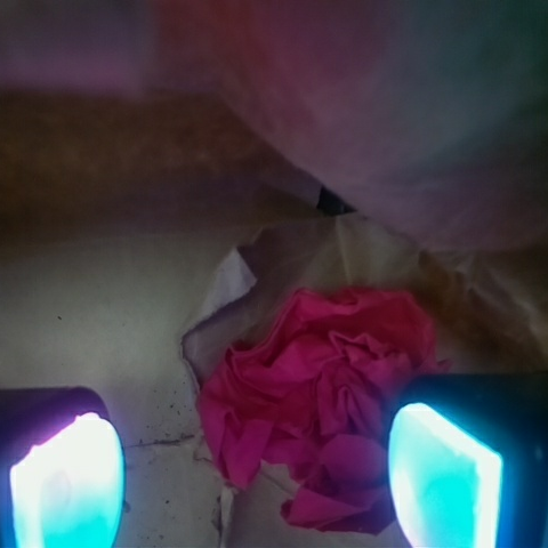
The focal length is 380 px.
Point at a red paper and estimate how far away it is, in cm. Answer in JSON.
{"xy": [301, 400], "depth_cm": 8.0}
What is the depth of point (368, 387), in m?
0.075
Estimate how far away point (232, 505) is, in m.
0.106
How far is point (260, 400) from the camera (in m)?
0.081
